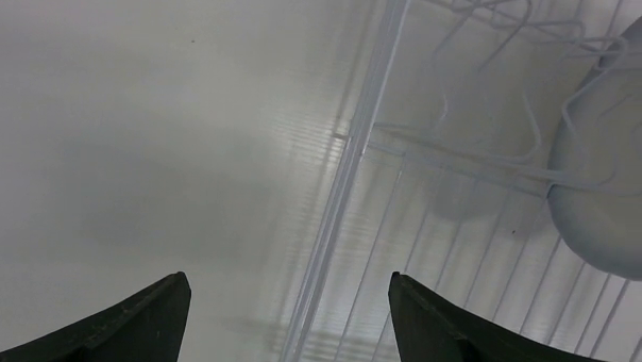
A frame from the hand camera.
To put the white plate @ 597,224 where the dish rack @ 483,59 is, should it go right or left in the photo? left
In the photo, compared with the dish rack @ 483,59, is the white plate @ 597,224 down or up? down
